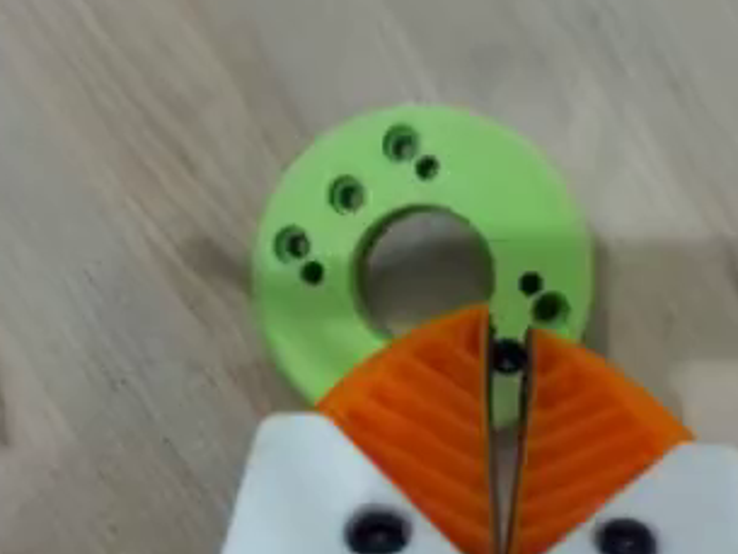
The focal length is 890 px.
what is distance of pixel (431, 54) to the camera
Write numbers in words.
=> twenty-five centimetres
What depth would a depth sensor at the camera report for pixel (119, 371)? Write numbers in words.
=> twenty-six centimetres
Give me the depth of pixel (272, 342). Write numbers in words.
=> twenty-three centimetres
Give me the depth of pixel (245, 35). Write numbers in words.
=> twenty-six centimetres
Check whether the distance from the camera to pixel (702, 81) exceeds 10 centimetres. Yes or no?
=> yes
